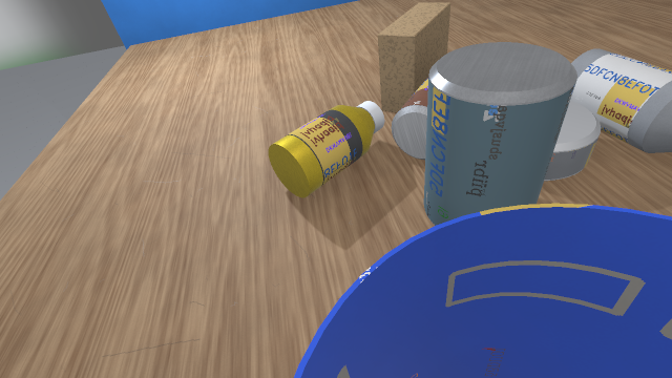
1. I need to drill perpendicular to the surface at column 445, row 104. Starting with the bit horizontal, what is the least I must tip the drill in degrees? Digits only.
0
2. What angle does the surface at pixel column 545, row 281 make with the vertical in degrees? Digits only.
1
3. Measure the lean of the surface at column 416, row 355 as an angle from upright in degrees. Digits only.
1
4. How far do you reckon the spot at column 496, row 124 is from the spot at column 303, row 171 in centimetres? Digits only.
13.9
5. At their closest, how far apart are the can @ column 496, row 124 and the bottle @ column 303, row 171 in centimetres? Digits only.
6.3
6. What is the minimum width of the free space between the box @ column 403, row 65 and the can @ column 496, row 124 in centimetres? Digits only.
11.0
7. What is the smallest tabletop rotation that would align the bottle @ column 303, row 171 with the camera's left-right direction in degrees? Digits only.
45
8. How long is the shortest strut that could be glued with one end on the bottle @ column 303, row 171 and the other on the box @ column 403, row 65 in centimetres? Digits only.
4.9
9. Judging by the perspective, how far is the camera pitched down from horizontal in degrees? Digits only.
40
